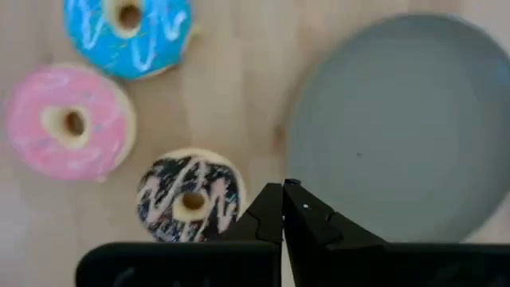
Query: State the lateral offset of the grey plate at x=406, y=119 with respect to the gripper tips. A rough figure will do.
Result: 13 cm right or so.
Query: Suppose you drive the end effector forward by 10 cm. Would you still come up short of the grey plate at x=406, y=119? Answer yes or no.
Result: Yes.
